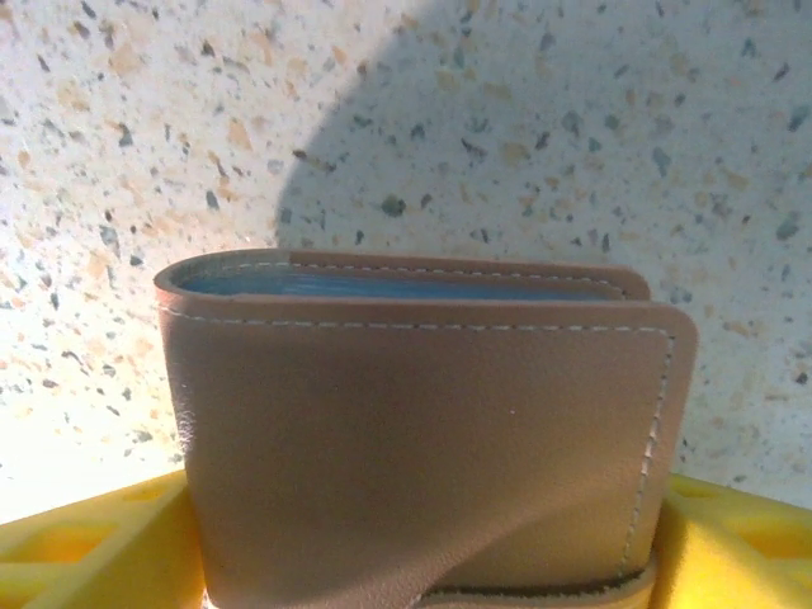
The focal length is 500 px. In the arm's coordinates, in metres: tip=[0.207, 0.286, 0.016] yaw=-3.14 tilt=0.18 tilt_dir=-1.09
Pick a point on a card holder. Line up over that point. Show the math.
Card holder: at (415, 432)
Going straight down, the gripper lands at: (415, 494)
Gap right in the picture ≈ 0.002 m
Gap up in the picture ≈ 0.027 m
Picture right, in the arm's axes = (cos(yaw), sin(yaw)) = (cos(-3.14), sin(-3.14)) = (-1.000, -0.002)
Picture up, in the arm's axes = (-sin(yaw), cos(yaw)) = (0.002, -1.000)
Move = gap right × picture right + gap up × picture up = 0.002 × (-1.000, -0.002) + 0.027 × (0.002, -1.000) = (-0.002, -0.027) m
Goal = tip + move = (0.207, 0.286) + (-0.002, -0.027) = (0.205, 0.259) m
Length of the move = √((-0.002)² + (-0.027)²) = 0.027 m
Already lined up (within 0.02 m)? 0.027 ≥ 0.02, so no
